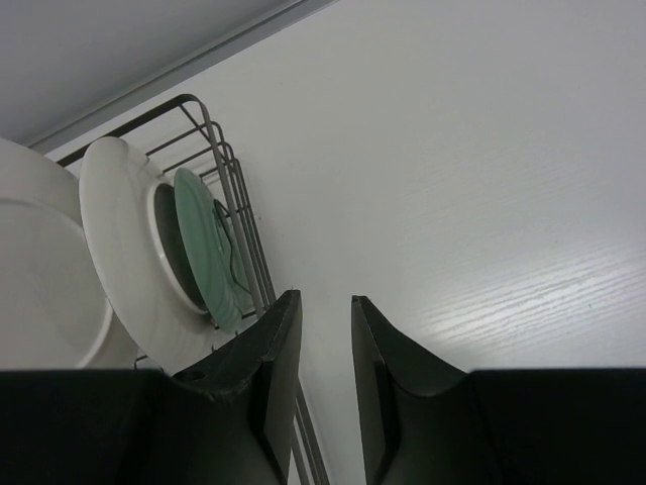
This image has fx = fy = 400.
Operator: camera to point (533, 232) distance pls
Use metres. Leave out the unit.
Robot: 0.346
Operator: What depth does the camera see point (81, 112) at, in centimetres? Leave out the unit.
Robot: 56.8
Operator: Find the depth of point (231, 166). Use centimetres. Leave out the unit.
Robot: 44.8
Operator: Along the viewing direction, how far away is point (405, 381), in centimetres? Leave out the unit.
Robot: 7.0
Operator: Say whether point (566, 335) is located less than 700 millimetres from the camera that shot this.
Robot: yes
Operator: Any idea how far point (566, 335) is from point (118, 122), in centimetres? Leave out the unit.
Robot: 57.8
